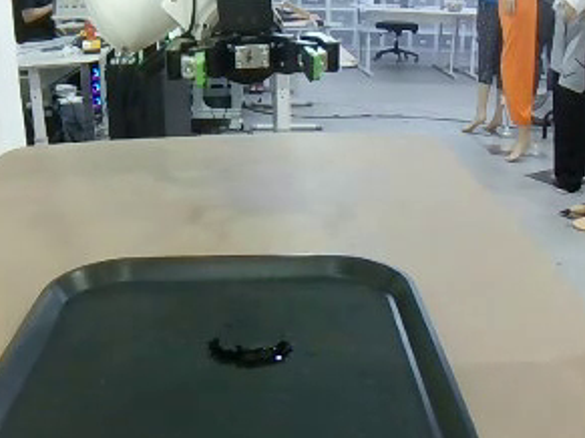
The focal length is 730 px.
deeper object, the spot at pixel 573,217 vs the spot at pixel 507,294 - The spot at pixel 573,217.
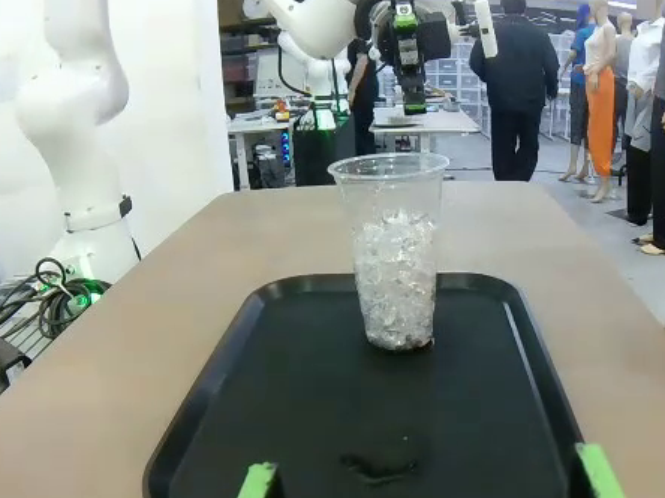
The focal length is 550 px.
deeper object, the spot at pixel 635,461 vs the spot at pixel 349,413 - The spot at pixel 349,413.
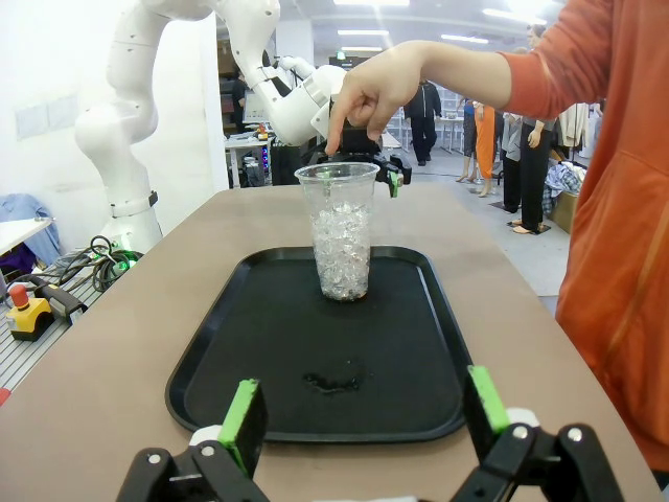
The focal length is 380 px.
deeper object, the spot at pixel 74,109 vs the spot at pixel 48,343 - The spot at pixel 74,109.
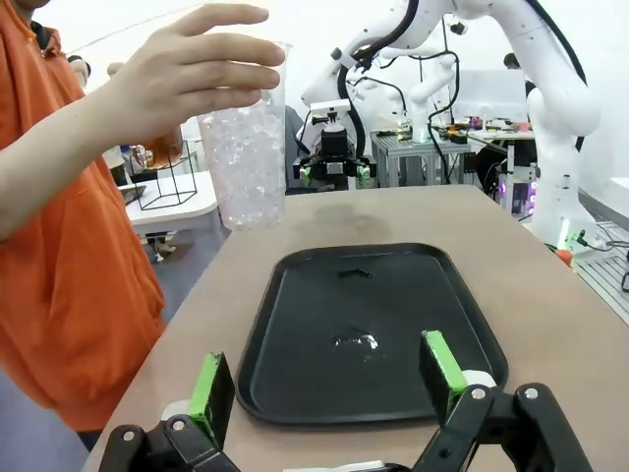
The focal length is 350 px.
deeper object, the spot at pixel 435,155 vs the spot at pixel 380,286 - The spot at pixel 435,155.
